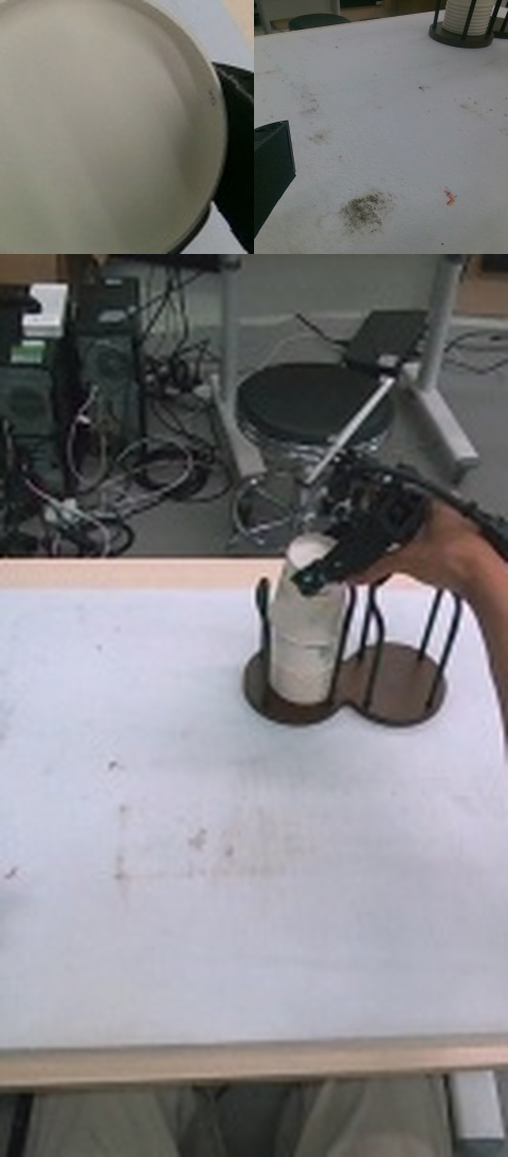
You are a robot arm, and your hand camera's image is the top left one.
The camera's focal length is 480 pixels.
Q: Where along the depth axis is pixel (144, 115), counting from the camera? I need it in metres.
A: Looks like 0.10 metres.
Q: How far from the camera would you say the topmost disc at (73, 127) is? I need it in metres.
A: Approximately 0.10 metres.
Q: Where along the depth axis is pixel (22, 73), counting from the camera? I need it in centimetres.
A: I'd estimate 10 centimetres.
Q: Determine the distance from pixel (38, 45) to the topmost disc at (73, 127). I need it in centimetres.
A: The distance is about 2 centimetres.
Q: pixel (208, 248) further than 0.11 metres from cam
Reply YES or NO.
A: YES.
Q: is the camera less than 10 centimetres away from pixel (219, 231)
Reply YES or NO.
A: NO.
